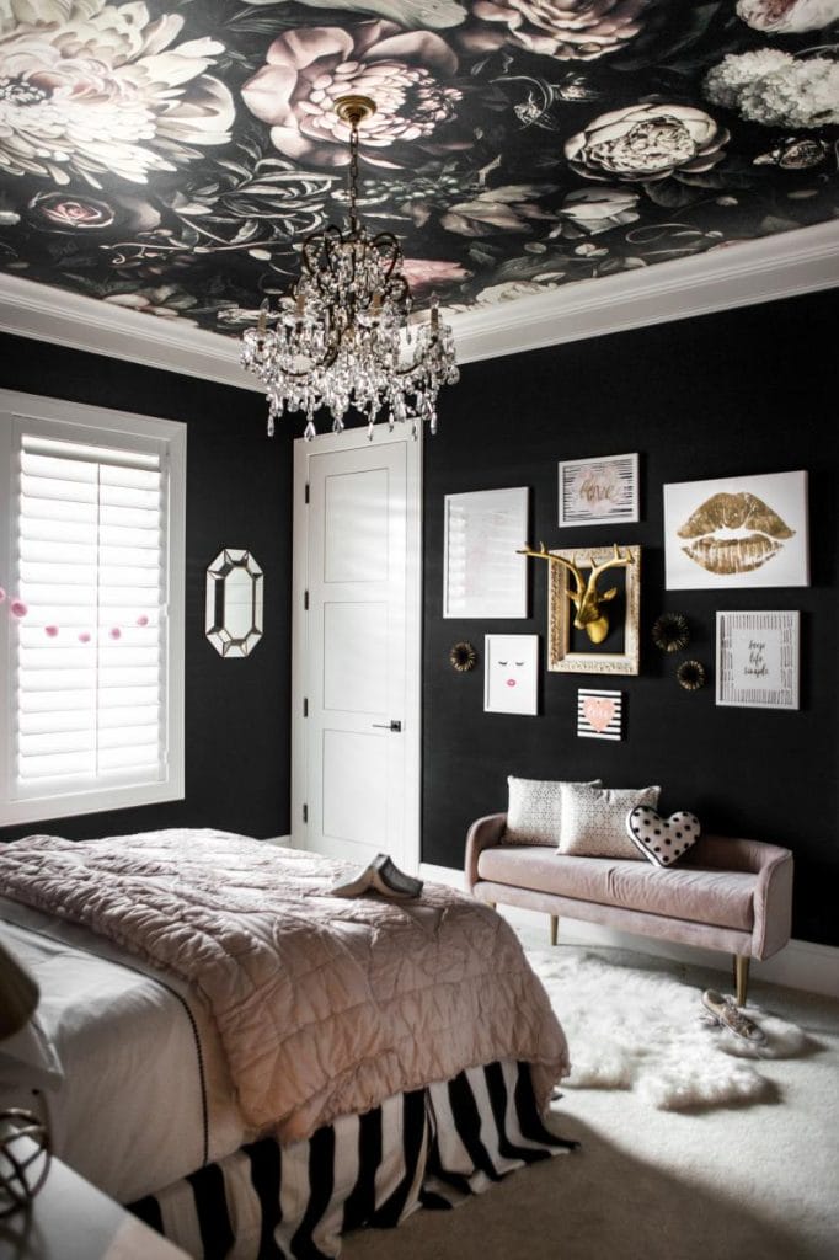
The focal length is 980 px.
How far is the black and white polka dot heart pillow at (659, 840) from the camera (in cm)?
413.3
